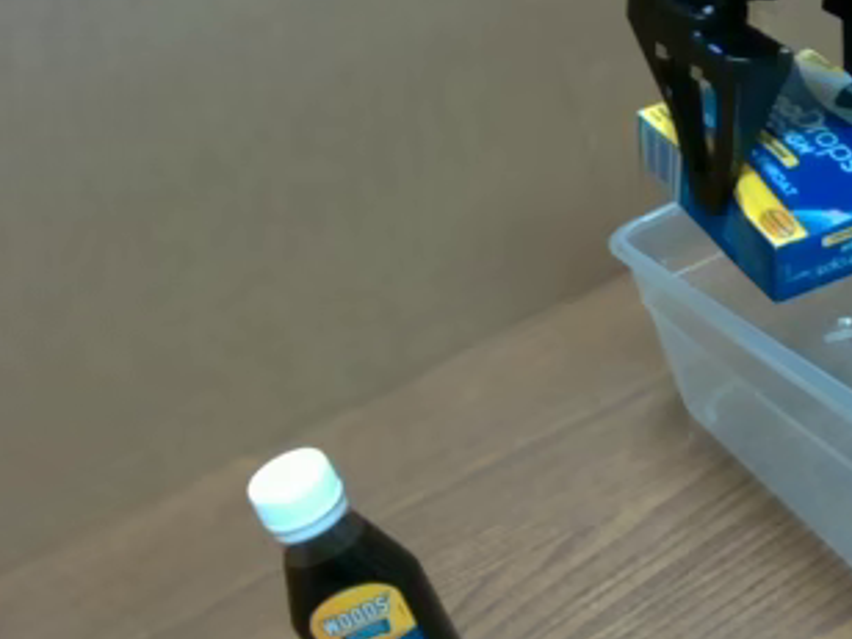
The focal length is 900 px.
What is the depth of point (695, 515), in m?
0.390
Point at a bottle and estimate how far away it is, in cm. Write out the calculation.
Pixel: (374, 626)
Endpoints: (291, 616), (407, 550)
Apparent size = √((407 − 291)² + (616 − 550)²) = 133 px
True size ≈ 4.8 cm
Depth = focal length × true size ÷ apparent size = 900 × 4.8 ÷ 133 = 32.5 cm
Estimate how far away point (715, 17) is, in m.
0.275
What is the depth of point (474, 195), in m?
0.591
